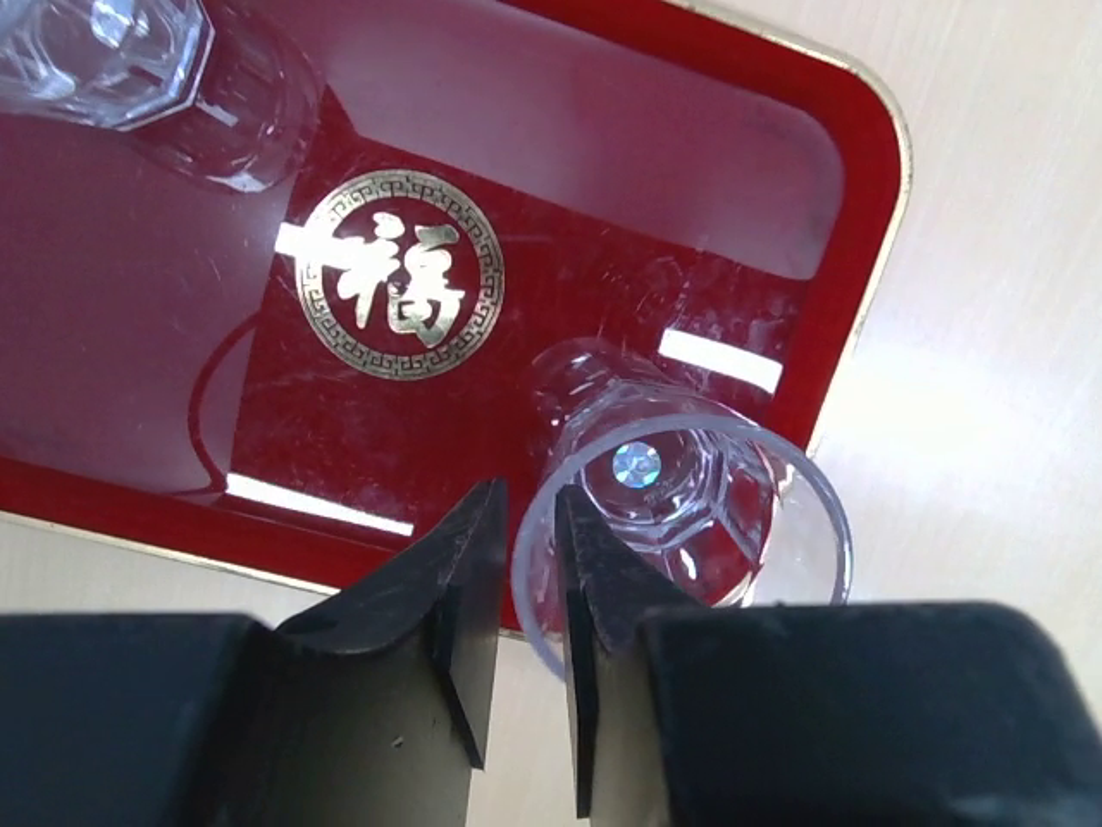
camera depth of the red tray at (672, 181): 18.2 centimetres.
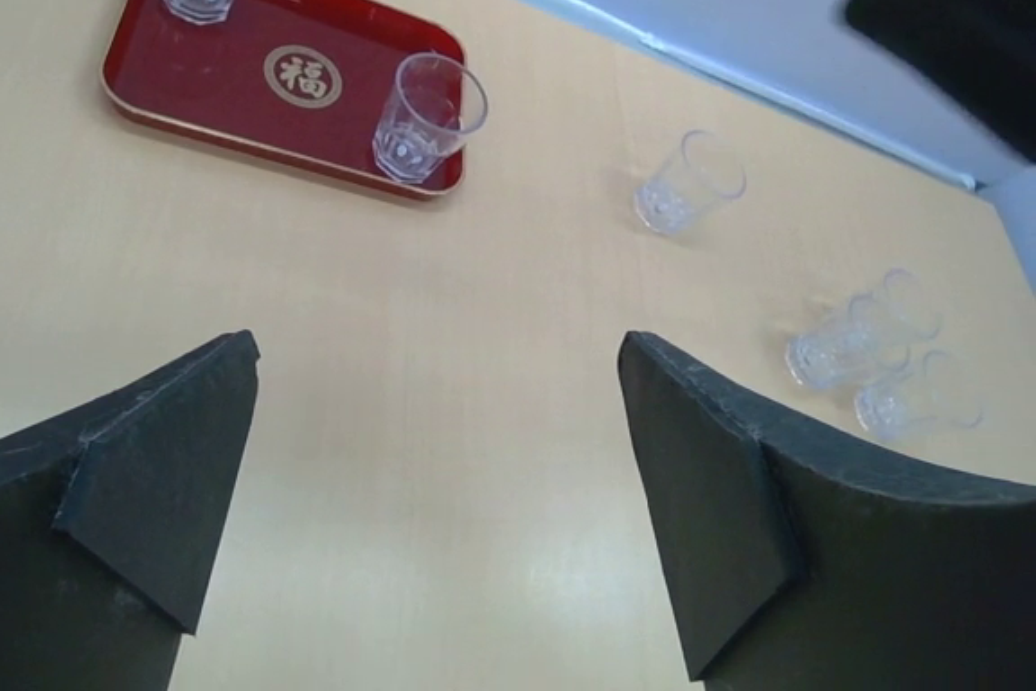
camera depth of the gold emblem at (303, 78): 49.8 centimetres.
